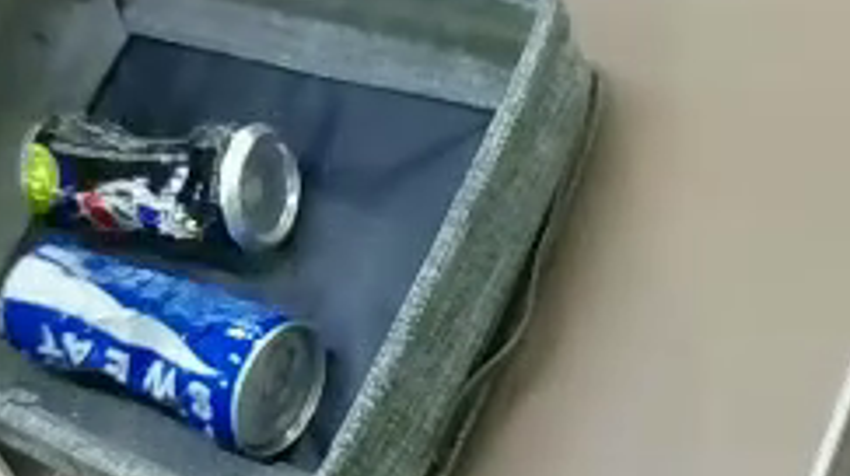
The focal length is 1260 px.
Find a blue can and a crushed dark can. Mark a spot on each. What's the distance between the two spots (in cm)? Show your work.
Blue can: pixel (239, 369), depth ≈ 44.1 cm
Crushed dark can: pixel (222, 180), depth ≈ 48.1 cm
Difference in the image plane ≈ 7.2 cm
Depth difference = 48.1 − 44.1 = 4.0 cm
Total distance = √(difference in the image plane² + depth difference²) = √(7.2² + 4.0²) = 8.2 cm
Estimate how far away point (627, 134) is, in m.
0.48
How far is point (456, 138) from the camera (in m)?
0.50
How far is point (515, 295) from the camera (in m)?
0.45
